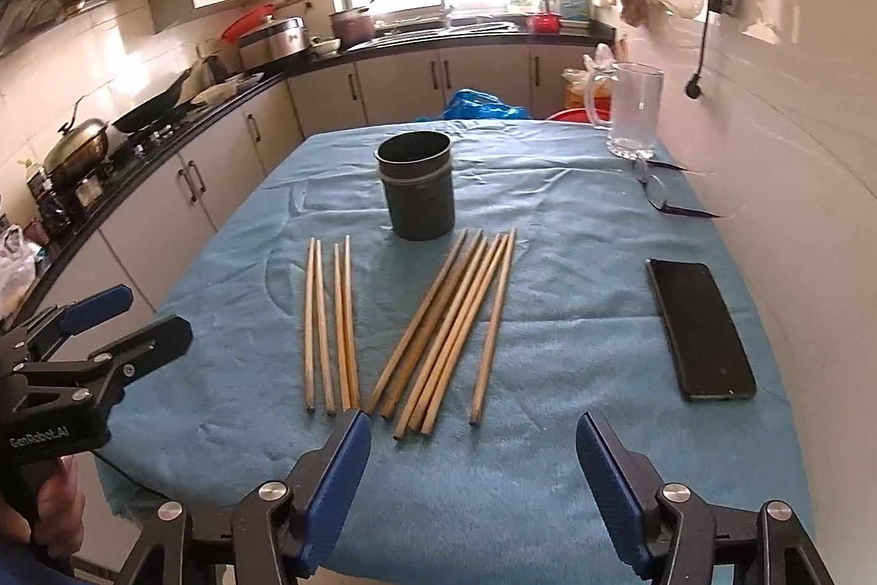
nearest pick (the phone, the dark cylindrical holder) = phone
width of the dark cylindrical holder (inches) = 2.8
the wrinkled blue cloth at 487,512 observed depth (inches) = 8.6
